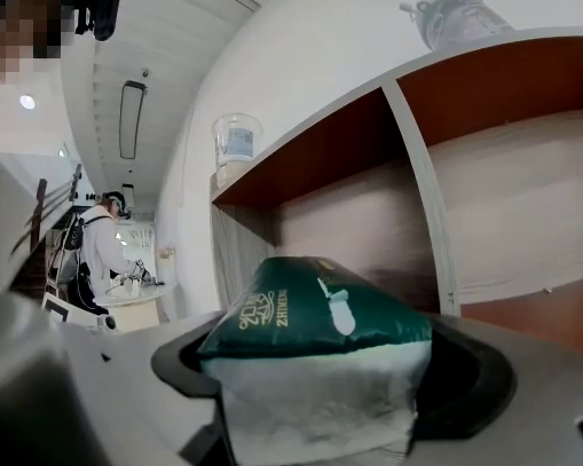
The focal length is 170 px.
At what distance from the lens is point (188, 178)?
3.486 ft

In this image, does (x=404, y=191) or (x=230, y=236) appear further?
(x=230, y=236)

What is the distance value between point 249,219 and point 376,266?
0.250m

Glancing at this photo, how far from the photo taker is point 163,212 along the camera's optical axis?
222.3 cm

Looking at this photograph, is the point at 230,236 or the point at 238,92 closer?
the point at 230,236

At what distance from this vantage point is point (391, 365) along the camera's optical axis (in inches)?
2.56

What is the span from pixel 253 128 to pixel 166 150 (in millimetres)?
2905

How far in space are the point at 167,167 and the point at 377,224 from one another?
2934 millimetres

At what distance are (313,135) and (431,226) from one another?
0.419 ft

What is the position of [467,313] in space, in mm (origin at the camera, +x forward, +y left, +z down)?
(117, -182, 87)

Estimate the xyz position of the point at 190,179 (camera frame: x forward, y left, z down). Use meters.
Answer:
(1.009, 0.637, -0.331)

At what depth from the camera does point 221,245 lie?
11.83 inches

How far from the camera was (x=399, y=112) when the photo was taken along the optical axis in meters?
0.082

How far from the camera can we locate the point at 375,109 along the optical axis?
0.111 meters

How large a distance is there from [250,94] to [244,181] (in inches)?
19.45

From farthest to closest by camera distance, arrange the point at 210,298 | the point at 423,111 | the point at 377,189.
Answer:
1. the point at 210,298
2. the point at 377,189
3. the point at 423,111

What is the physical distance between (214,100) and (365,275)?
3.802 ft

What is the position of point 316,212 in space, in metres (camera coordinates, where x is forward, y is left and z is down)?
(0.297, -0.043, -0.036)

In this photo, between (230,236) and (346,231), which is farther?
(230,236)

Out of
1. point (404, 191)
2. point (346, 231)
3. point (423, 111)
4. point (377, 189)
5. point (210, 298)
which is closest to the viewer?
point (423, 111)

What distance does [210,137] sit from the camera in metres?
0.781

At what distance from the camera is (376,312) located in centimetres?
8.6

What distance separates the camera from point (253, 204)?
0.339 metres
